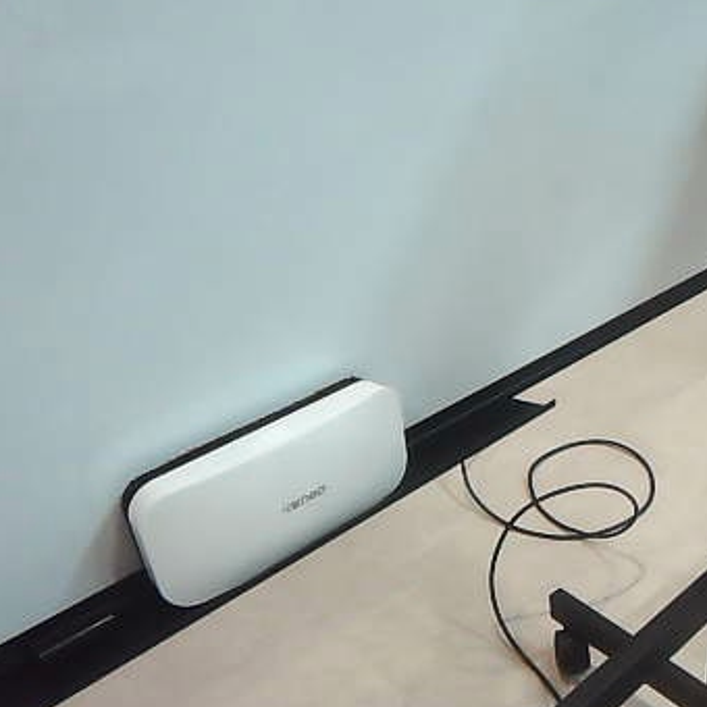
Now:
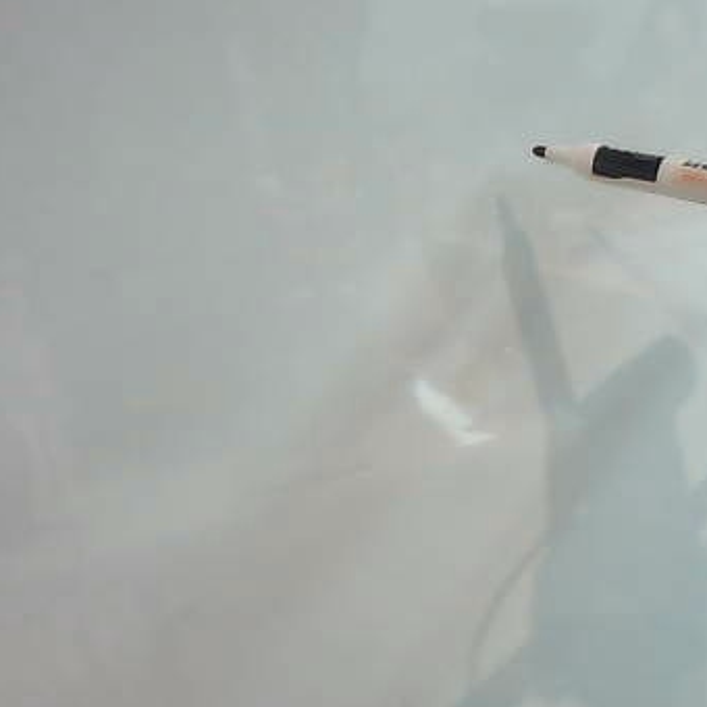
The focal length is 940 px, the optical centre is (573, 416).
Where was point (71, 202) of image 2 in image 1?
out of view
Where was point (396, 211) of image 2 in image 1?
out of view
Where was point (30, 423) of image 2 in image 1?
out of view
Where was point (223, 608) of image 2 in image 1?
out of view
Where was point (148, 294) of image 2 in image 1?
out of view
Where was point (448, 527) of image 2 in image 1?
out of view
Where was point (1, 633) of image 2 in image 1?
out of view
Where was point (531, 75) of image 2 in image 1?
out of view
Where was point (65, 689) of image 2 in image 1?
out of view
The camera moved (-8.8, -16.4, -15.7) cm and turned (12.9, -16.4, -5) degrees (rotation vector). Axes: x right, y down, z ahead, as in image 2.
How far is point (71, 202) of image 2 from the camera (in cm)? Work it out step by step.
Same point in image 1: out of view, so can't triangulate
Depth ≈ 33.4 cm
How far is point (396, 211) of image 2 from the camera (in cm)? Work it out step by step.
Same point in image 1: out of view, so can't triangulate
Depth ≈ 39.5 cm
